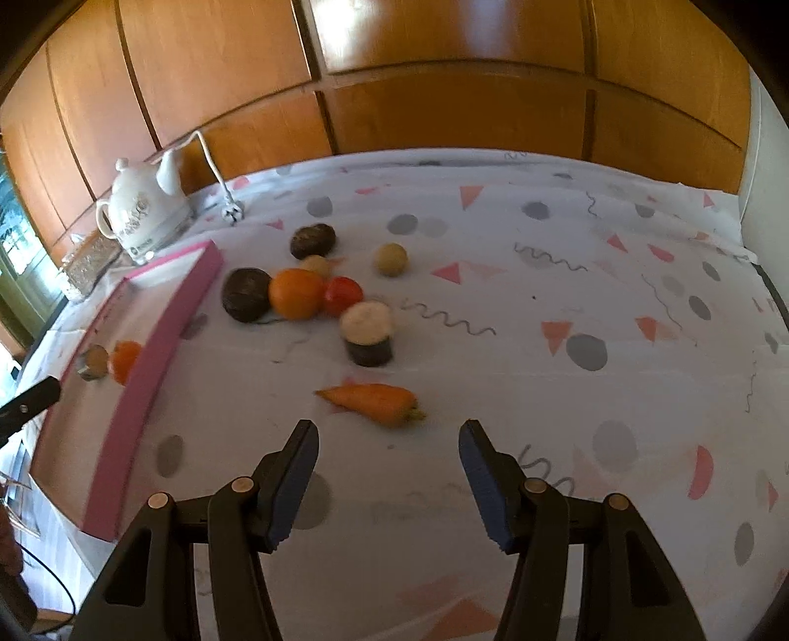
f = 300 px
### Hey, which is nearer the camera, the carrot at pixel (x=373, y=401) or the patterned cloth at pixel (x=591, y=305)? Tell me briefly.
The carrot is closest.

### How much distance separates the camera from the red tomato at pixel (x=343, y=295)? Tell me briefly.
Close to 0.196 metres.

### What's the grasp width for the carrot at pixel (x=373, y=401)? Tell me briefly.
Looks like 0.019 metres.

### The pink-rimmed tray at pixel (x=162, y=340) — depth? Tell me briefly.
I'd say 0.196 metres.

